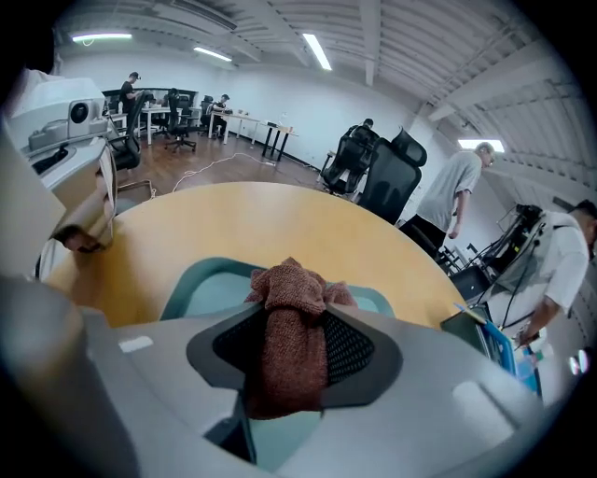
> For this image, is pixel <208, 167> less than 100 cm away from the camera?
no
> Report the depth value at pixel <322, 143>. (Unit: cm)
Around 329.5 cm.
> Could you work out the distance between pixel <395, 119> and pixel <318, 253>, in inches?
Around 167.0 in.
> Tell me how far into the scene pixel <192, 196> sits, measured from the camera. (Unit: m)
Depth: 0.192 m.
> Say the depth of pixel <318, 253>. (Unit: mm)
I'd say 206 mm.
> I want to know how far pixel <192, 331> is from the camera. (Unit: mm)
Somewhere near 48 mm.
